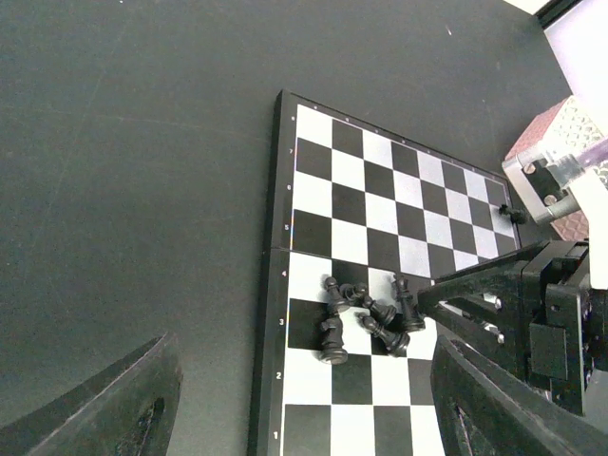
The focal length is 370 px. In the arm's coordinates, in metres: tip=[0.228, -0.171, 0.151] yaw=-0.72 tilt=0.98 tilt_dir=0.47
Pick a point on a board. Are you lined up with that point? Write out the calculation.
Board: pixel (368, 204)
Where the gripper would land, going straight down: (187, 382)
Gap right in the image ≈ 0.120 m
Gap up in the image ≈ 0.137 m
Image right, in the arm's axes = (cos(yaw), sin(yaw)) = (cos(-0.72), sin(-0.72)) = (0.752, -0.659)
Image up, in the arm's axes = (-sin(yaw), cos(yaw)) = (0.659, 0.752)
Move = gap right × image right + gap up × image up = 0.120 × (0.752, -0.659) + 0.137 × (0.659, 0.752) = (0.181, 0.024) m
Target = tip + move = (0.228, -0.171) + (0.181, 0.024) = (0.409, -0.147) m
Length of the move = √(0.181² + 0.024²) = 0.183 m
Lined up (within 0.02 m)? 0.183 ≥ 0.02, so no
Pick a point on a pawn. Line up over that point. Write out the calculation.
Pawn: pixel (383, 313)
Where the gripper would land, going straight down: (187, 382)
Gap right in the image ≈ 0.121 m
Gap up in the image ≈ 0.047 m
Image right, in the arm's axes = (cos(yaw), sin(yaw)) = (cos(-0.72), sin(-0.72)) = (0.752, -0.659)
Image up, in the arm's axes = (-sin(yaw), cos(yaw)) = (0.659, 0.752)
Move = gap right × image right + gap up × image up = 0.121 × (0.752, -0.659) + 0.047 × (0.659, 0.752) = (0.122, -0.044) m
Target = tip + move = (0.228, -0.171) + (0.122, -0.044) = (0.350, -0.215) m
Length of the move = √(0.122² + (-0.044)²) = 0.130 m
Lined up before moving (within 0.02 m)? 0.130 ≥ 0.02, so no
